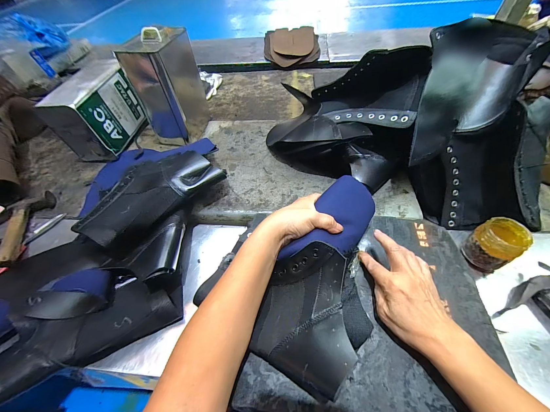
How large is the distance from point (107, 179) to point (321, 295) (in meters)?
0.565

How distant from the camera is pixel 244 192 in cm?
46.8

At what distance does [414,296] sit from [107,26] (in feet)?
7.227

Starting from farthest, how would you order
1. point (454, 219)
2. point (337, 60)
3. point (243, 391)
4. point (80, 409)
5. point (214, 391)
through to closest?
point (80, 409)
point (337, 60)
point (454, 219)
point (243, 391)
point (214, 391)

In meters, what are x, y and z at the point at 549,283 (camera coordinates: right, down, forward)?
(0.381, 0.108, 0.329)

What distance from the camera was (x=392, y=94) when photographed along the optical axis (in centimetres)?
41.9

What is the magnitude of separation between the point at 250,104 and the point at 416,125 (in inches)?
20.51

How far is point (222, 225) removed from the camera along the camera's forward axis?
18.42 inches

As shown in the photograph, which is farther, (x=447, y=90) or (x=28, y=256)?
(x=28, y=256)

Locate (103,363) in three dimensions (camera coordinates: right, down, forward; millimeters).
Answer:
(-234, 216, 325)

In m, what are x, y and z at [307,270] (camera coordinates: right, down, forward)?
(0.041, 0.080, 0.296)

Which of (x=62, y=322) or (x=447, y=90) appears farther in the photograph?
(x=447, y=90)

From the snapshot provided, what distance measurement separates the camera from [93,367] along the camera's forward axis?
1.054 ft

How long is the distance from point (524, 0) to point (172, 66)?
1.073m

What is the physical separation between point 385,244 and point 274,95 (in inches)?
24.86

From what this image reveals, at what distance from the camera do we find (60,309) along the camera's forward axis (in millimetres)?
350

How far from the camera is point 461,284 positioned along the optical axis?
322 millimetres

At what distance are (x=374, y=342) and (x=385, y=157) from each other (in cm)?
30.7

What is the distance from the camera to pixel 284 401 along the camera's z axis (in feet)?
0.881

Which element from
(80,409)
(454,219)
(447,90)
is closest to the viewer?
(447,90)

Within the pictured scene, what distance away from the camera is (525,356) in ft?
0.977

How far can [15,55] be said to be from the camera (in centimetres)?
80.3
